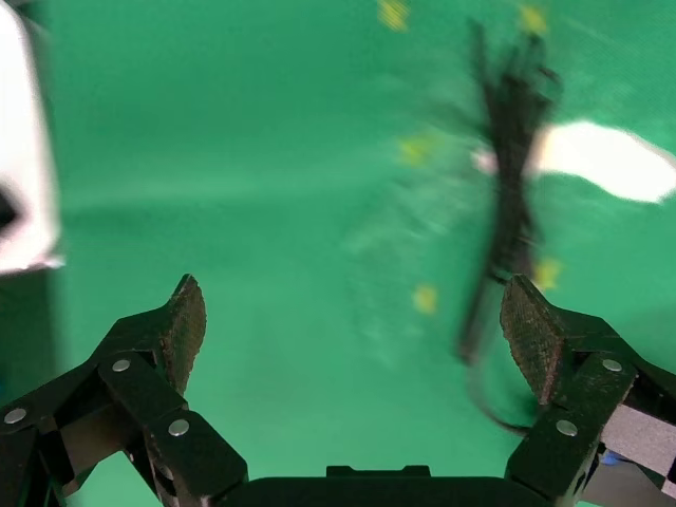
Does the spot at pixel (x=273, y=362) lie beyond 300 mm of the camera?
no

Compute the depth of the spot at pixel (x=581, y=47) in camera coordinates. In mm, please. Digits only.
230

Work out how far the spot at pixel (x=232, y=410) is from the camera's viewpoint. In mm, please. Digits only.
237

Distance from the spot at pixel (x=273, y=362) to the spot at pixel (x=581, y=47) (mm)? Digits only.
219

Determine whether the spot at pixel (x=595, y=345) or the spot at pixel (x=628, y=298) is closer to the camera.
spot at pixel (x=595, y=345)

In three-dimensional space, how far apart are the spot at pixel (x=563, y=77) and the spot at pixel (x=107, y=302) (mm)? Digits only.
256

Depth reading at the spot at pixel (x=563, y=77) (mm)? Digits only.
230

